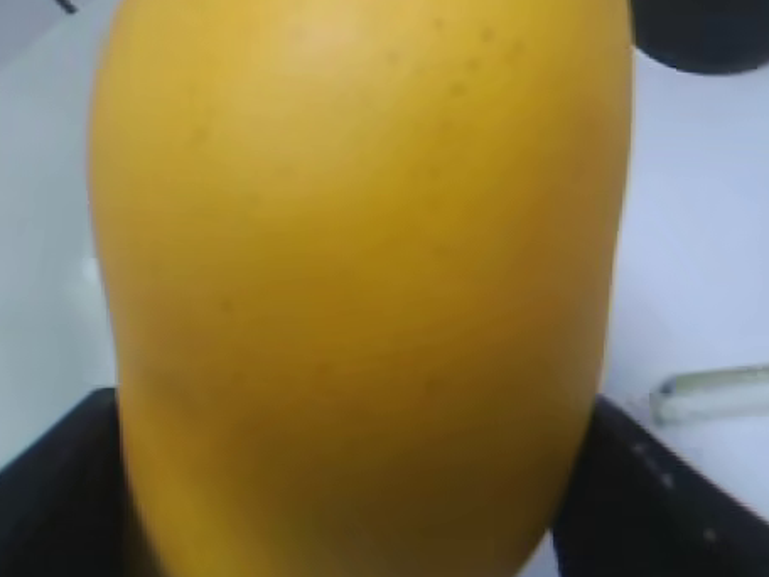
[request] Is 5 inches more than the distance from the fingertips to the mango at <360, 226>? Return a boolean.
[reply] True
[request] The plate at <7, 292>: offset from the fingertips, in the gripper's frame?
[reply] 5.0 inches to the left, 2.5 inches down and 7.5 inches forward
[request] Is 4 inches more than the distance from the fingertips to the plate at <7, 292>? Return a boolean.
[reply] False
